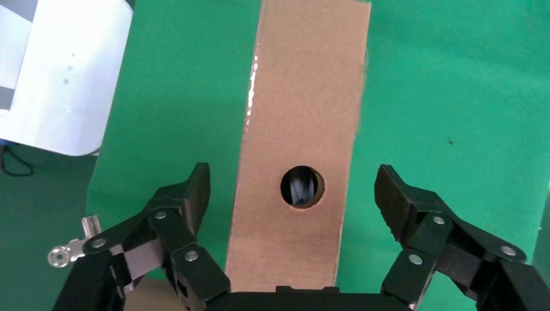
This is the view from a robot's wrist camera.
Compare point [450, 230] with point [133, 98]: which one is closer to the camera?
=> point [450, 230]
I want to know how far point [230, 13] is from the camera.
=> 15.3 inches
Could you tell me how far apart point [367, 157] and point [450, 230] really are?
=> 11.3 inches
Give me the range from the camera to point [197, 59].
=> 15.3 inches
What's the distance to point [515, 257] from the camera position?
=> 3.5 inches
